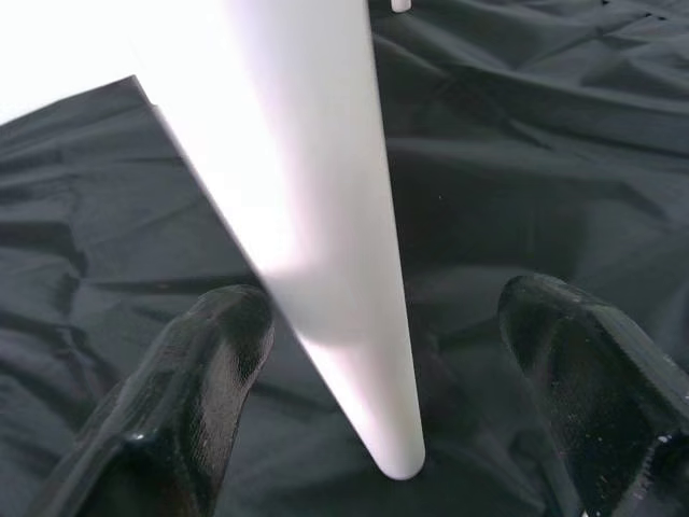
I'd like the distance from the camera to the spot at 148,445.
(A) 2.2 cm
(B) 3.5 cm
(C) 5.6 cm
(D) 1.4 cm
C
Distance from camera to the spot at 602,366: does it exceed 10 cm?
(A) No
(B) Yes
A
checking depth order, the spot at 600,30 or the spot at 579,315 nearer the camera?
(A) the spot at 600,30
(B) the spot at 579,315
B
